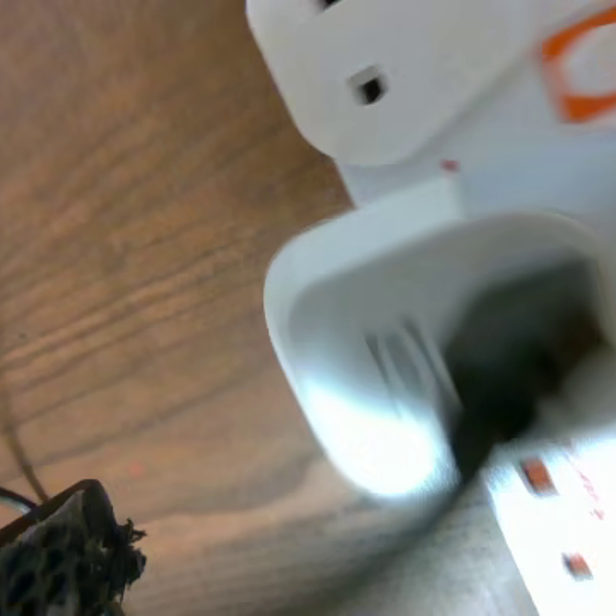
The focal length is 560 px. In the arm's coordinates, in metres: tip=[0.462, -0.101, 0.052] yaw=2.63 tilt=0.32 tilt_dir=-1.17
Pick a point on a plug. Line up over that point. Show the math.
Plug: at (384, 65)
Where the gripper would land: (378, 494)
Gap right in the picture ≈ -0.005 m
Gap up in the picture ≈ 0.075 m
Picture right, in the arm's axes = (cos(yaw), sin(yaw)) = (cos(2.63), sin(2.63)) = (-0.872, 0.490)
Picture up, in the arm's axes = (-sin(yaw), cos(yaw)) = (-0.490, -0.872)
Move = gap right · picture right + gap up · picture up = -0.005 · (-0.872, 0.490) + 0.075 · (-0.490, -0.872) = (-0.032, -0.068) m
Goal = tip + move = (0.462, -0.101) + (-0.032, -0.068) = (0.430, -0.169) m
Distance to move = √((-0.032)² + (-0.068)²) = 0.075 m
Lined up before moving (within 0.02 m)? 0.075 ≥ 0.02, so no
